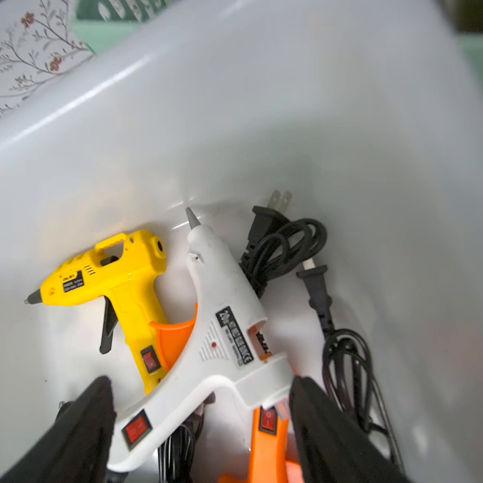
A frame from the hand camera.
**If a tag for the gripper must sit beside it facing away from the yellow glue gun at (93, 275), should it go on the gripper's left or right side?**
right

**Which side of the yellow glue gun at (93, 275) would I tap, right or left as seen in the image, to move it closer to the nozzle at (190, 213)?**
left

